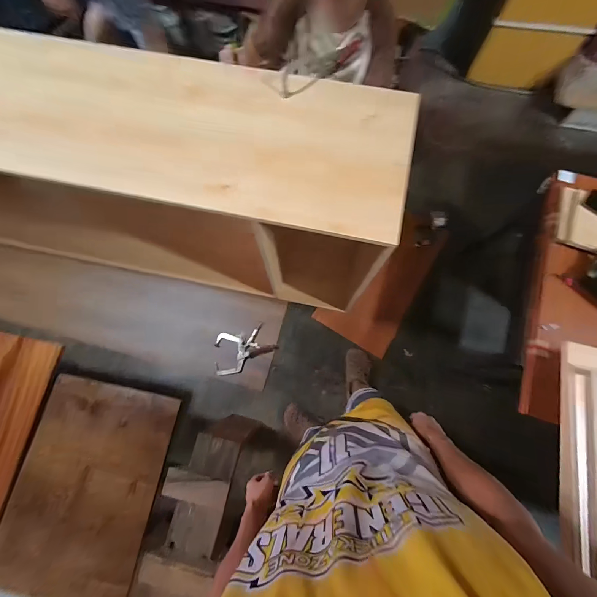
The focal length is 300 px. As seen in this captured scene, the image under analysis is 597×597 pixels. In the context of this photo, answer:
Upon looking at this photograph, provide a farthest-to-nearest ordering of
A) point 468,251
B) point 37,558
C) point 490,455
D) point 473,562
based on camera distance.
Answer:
point 468,251, point 490,455, point 37,558, point 473,562

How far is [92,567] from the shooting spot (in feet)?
2.613

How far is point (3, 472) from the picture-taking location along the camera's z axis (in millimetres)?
815

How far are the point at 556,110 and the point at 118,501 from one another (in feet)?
8.918

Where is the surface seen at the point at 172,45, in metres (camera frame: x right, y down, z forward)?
(-0.738, -1.480, 1.746)

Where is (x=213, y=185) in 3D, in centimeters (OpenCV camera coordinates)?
(-21.7, -28.9, 76.3)

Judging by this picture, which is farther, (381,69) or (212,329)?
(212,329)

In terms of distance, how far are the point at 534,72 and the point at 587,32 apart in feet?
0.739

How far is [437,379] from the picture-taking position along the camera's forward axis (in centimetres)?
129.6

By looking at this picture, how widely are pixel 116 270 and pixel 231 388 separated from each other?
790 millimetres

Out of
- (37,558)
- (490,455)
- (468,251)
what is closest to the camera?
(37,558)

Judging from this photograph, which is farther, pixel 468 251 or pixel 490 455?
pixel 468 251

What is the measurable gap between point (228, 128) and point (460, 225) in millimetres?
1109

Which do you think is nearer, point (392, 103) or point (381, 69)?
point (392, 103)

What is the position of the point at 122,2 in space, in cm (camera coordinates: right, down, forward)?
(-79.4, -133.6, 134.6)

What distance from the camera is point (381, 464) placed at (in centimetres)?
42.1

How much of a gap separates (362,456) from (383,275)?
1.100 metres

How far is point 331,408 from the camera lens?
135.6 cm

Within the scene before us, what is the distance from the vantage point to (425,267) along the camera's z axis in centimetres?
143.2

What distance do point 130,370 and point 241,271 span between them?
666mm

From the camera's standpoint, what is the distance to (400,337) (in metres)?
1.433

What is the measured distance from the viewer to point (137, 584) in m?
0.784

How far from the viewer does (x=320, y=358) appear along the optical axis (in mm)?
1430
